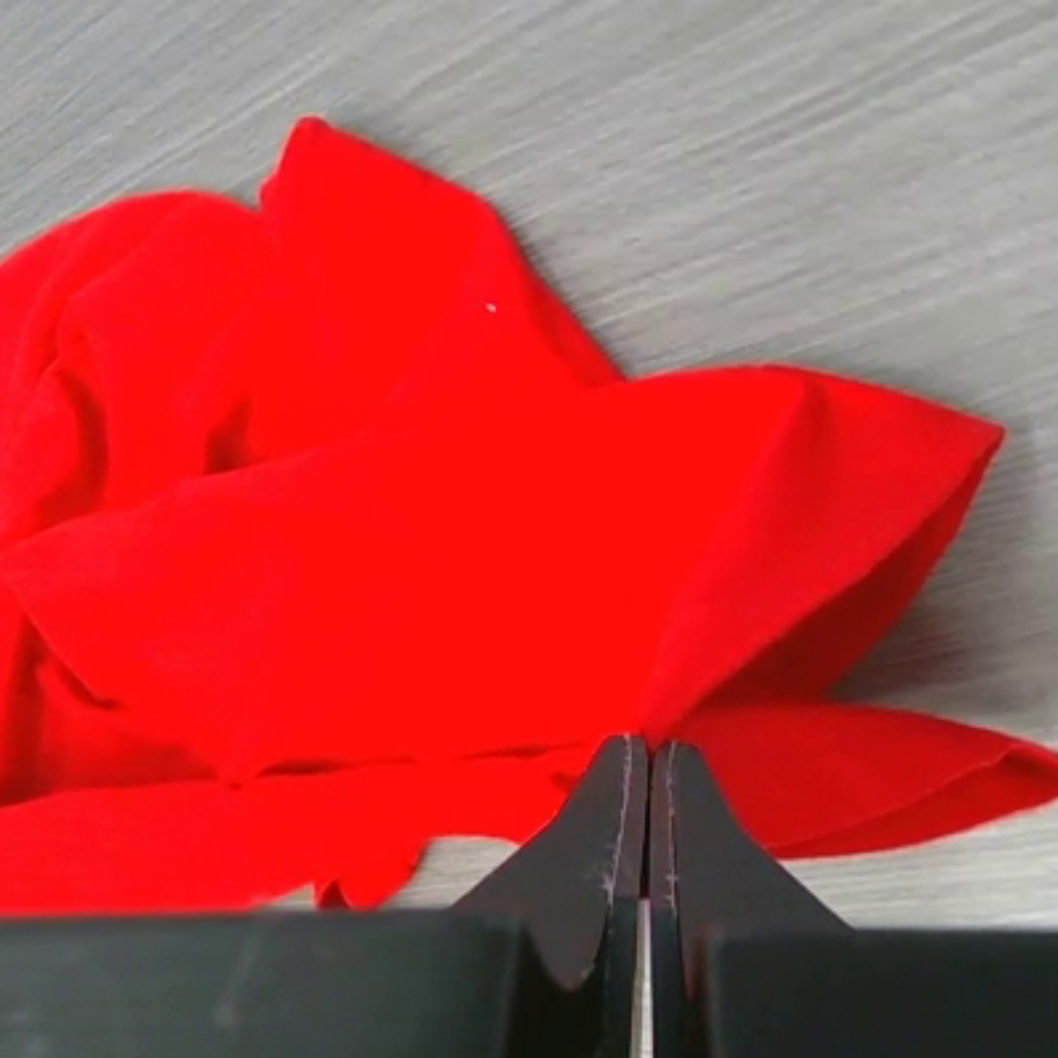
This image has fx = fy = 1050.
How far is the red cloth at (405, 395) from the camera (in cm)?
37.1
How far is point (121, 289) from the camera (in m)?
0.424
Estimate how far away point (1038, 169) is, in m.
0.284
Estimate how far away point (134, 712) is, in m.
0.432
